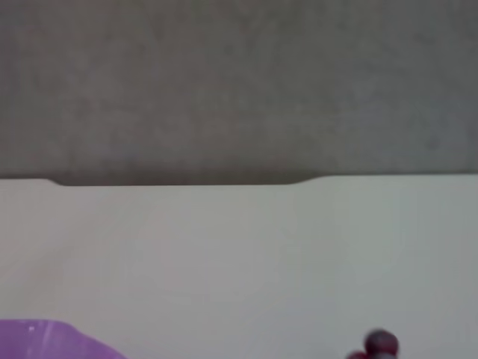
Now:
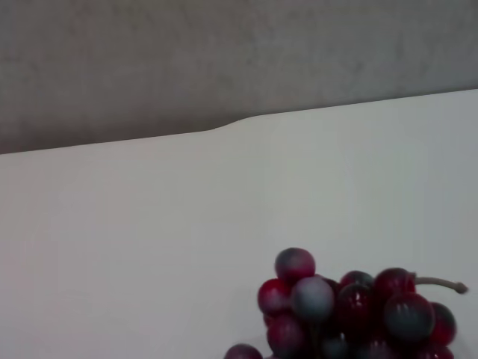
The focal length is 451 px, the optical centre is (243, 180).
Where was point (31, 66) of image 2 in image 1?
[149, 115]
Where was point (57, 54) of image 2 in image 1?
[172, 107]
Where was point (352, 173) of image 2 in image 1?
[426, 243]
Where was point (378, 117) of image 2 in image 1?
[453, 191]
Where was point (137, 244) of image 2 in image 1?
[232, 282]
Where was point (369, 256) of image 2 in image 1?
[439, 324]
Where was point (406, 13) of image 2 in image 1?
out of view
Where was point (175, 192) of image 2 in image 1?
[263, 239]
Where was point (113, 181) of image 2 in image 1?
[210, 221]
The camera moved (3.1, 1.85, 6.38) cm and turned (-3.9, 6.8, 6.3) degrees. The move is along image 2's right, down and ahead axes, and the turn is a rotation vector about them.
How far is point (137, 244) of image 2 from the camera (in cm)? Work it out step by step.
Same point in image 1: (232, 282)
Lens distortion: small
Corrected for the turn = (232, 282) rotated by (3.9, -6.8, -6.3) degrees = (188, 254)
Disparity in x = 188 − 137 = 51 px
Pixels from centre = 188 − 243 = -55 px
Depth = (focal length × move right − pixels from centre × move ahead) ÷ disparity = (451 × 3.1 − (-55) × 6.38) ÷ 51 = (1398.1 − (-350.9)) ÷ 51 = 1749 ÷ 51 = 34.3 cm
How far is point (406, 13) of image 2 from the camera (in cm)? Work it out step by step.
Same point in image 1: out of view, so can't triangulate
Depth ≈ 45.8 cm
